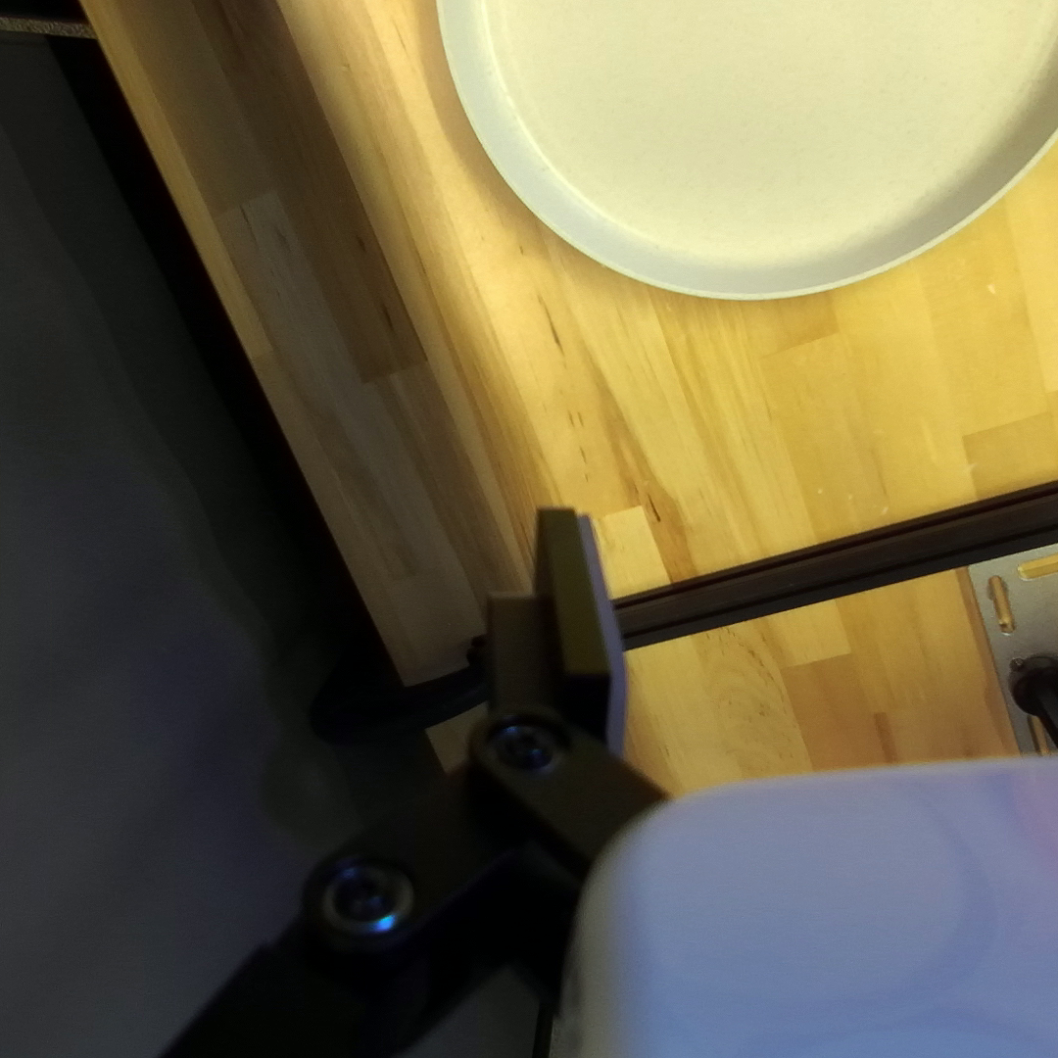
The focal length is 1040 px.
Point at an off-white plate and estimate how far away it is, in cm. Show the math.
Position in the image: (752, 145)
Endpoints: (486, 149), (1044, 149)
Apparent size = 1044 - 486 = 558 px
Real size ≈ 21.4 cm
Distance from the camera = focal length * real size / apparent size = 1040 * 21.4 / 558 = 39.9 cm
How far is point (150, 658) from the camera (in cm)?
53.8
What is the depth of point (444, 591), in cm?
53.2
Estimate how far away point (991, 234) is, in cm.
41.5
